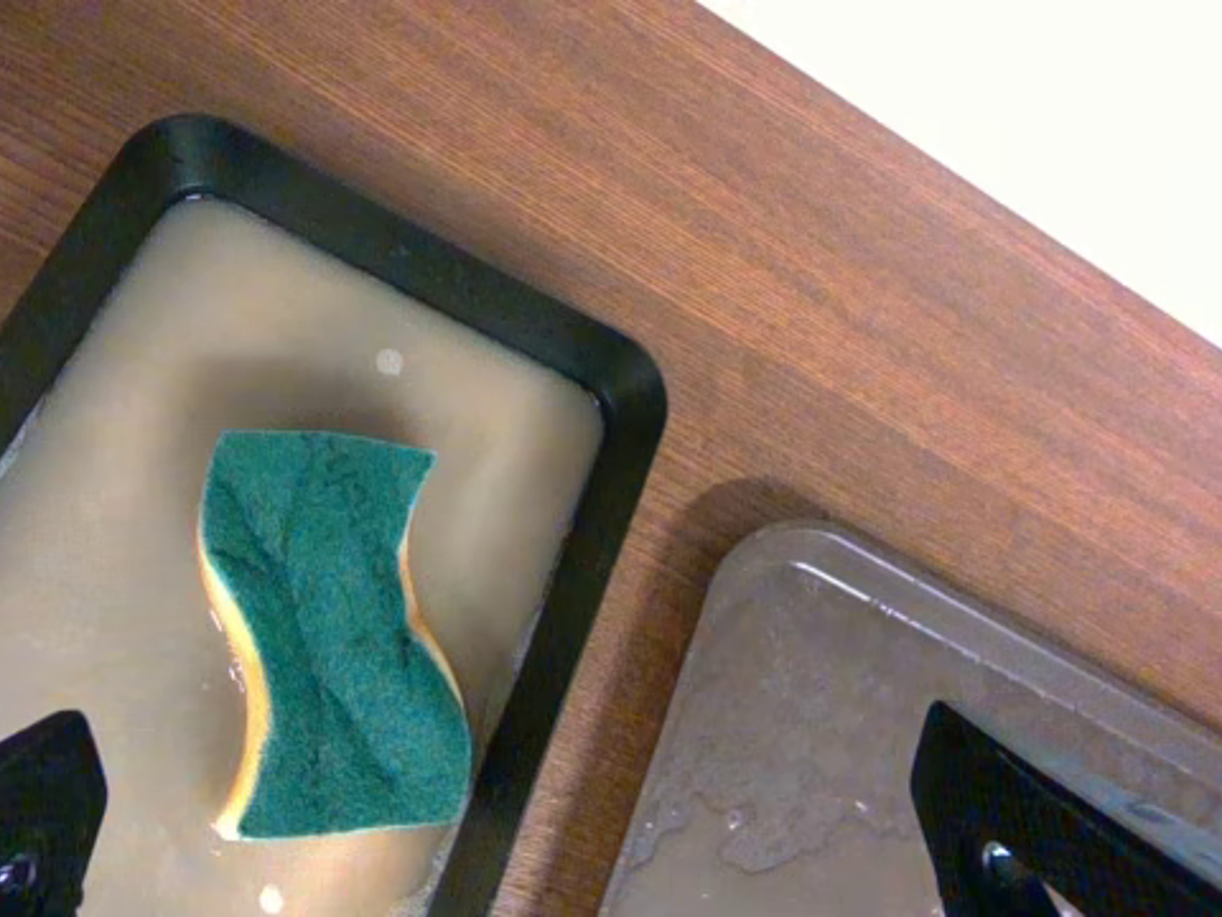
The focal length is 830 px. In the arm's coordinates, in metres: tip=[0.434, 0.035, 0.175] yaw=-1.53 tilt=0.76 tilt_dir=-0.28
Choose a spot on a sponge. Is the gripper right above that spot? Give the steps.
Sponge: pixel (355, 752)
Spot straight below the gripper: (354, 708)
Offset right in the picture ≈ 0.001 m
Offset up in the picture ≈ -0.012 m
Picture right, in the arm's axes = (cos(yaw), sin(yaw)) = (cos(-1.53), sin(-1.53)) = (0.041, -0.999)
Picture up, in the arm's axes = (-sin(yaw), cos(yaw)) = (0.999, 0.041)
Move = offset right × picture right + offset up × picture up = 0.001 × (0.041, -0.999) + (-0.012) × (0.999, 0.041) = (-0.012, -0.001) m
New position = tip + move = (0.434, 0.035) + (-0.012, -0.001) = (0.422, 0.034) m
Distance to move = √((-0.012)² + (-0.001)²) = 0.012 m
Lined up (within 0.02 m)? 0.012 < 0.02, so yes
